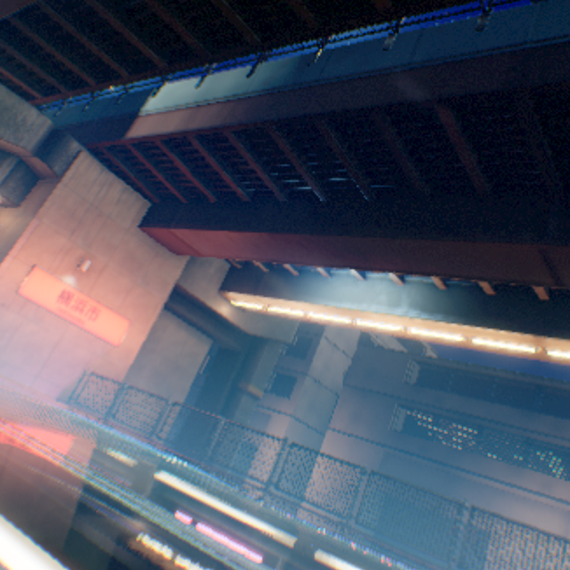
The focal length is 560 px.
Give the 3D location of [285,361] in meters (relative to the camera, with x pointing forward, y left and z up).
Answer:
(43.77, -0.25, -5.44)

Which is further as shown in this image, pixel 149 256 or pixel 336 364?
pixel 336 364

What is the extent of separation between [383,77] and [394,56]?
677 mm

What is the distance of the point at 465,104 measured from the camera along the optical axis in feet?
37.9

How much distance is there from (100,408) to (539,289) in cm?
1655

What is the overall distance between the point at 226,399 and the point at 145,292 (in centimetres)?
875

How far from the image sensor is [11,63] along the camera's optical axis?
18187 millimetres

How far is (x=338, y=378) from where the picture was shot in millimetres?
44763

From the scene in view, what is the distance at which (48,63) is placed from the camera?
17.5m

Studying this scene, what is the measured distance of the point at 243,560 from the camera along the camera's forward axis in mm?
12800

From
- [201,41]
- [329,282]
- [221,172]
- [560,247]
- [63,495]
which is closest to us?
[63,495]

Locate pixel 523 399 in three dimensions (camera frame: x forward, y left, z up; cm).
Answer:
(3323, -1418, -659)

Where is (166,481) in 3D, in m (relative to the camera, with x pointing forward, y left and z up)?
(6.57, 1.23, -2.05)

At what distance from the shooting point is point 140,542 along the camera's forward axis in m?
1.88

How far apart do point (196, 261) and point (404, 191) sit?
12.9m

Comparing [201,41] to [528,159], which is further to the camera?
[201,41]

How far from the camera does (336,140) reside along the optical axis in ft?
47.1

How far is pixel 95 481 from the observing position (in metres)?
6.33

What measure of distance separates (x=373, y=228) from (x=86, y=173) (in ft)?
38.4

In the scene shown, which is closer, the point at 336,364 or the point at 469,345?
the point at 469,345

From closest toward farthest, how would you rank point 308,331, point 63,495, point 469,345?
point 63,495, point 469,345, point 308,331

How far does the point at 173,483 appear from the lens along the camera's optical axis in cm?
647

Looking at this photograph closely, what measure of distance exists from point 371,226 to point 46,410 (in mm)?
11206
